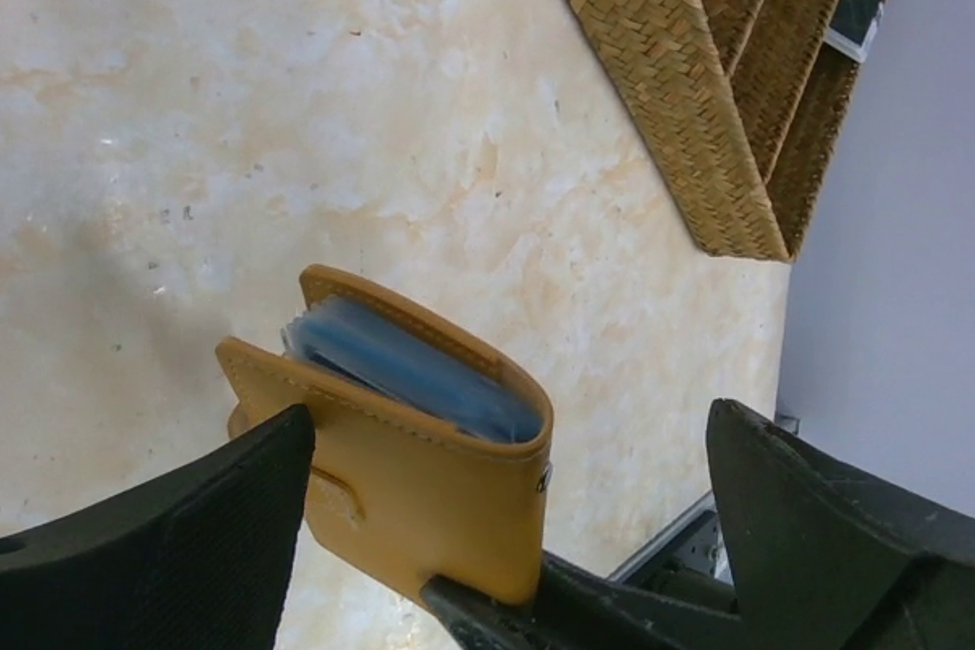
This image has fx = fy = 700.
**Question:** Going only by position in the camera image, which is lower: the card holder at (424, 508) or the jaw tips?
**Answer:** the card holder at (424, 508)

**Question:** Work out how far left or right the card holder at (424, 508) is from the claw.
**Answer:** left 0.8 inches

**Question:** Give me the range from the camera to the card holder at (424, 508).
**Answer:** 6.5 inches

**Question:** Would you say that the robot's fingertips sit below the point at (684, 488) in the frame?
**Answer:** no

